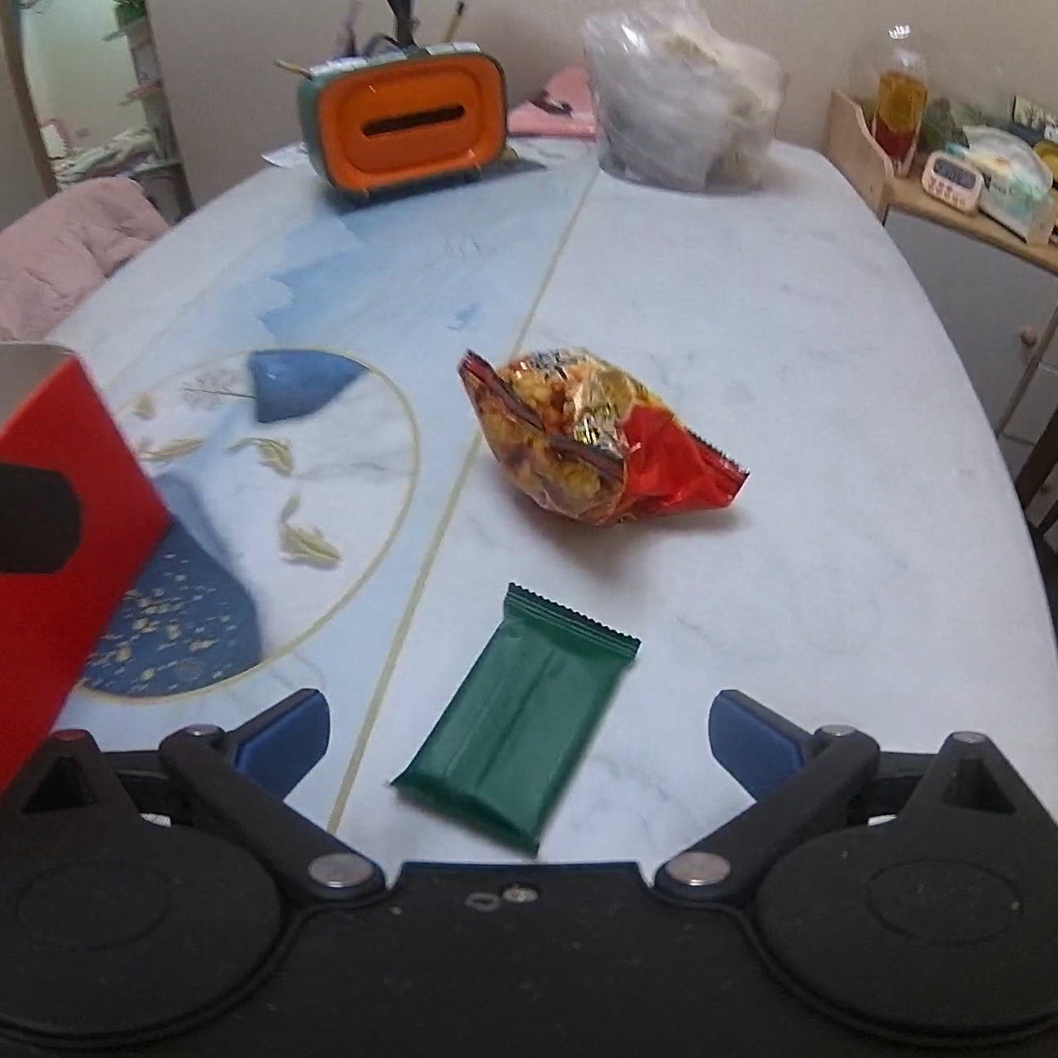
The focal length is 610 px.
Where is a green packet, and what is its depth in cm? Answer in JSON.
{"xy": [527, 717], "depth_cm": 19.6}
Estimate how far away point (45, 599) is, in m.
0.196
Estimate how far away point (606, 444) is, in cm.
20.9
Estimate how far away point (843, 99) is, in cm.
58.0
